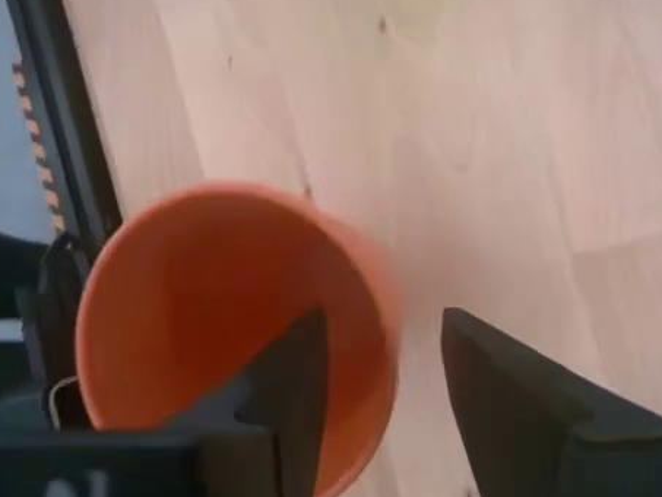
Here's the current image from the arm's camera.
Tell me how to nudge the arm so it's aiming right at the orange cup.
Answer:
I'd say 4.4 cm left and 0.6 cm up.
Robot, how far forward along the tool axis is the orange cup from your fingertips?
Answer:
Estimated 3.1 cm.
